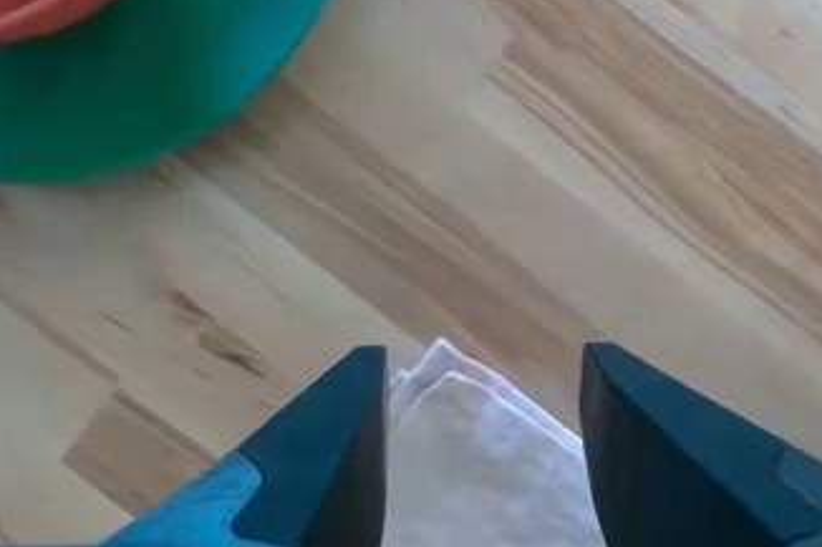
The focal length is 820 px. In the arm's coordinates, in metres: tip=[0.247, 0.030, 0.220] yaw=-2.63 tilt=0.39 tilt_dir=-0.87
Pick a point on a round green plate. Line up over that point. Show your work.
Round green plate: pixel (89, 99)
Where the gripper would land: (486, 298)
Error right in the picture ≈ -0.167 m
Error up in the picture ≈ 0.083 m
Picture right, in the arm's axes = (cos(yaw), sin(yaw)) = (cos(-2.63), sin(-2.63)) = (-0.872, -0.490)
Picture up, in the arm's axes = (-sin(yaw), cos(yaw)) = (0.490, -0.872)
Move = error right * picture right + error up * picture up = -0.167 * (-0.872, -0.490) + 0.083 * (0.490, -0.872) = (0.186, 0.009) m
Goal = tip + move = (0.247, 0.030) + (0.186, 0.009) = (0.433, 0.039) m
Distance to move = sqrt(0.186^2 + 0.009^2) = 0.186 m
Lined up to begin with (within 0.02 m)? 0.186 >= 0.02, so no
